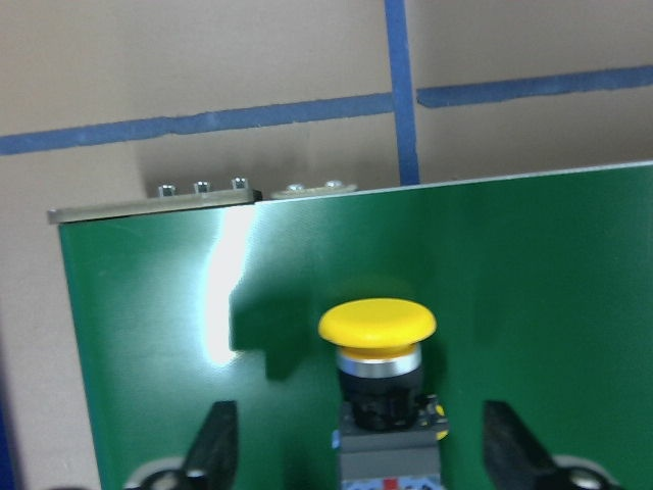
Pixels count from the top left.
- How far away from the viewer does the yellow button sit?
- 16.8 cm.
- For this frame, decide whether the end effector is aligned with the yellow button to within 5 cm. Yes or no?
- Yes.
